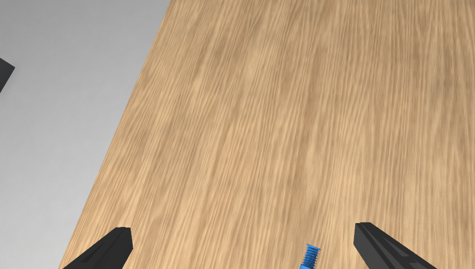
Please estimate the fingertips' distance from the surface at [179, 217]. Tell me briefly.
15.9 centimetres away.
What does the arm have to do, in the gripper's frame, to bring its fingertips to the surface at [344, 74]? Reply in plain English.
Estimate: 10.8 centimetres to the right, 6.2 centimetres up and 18.4 centimetres forward.
What's the straight-line gap from fingertip to the surface at [212, 218]? Answer in a sentence.
The gap is 14.3 centimetres.
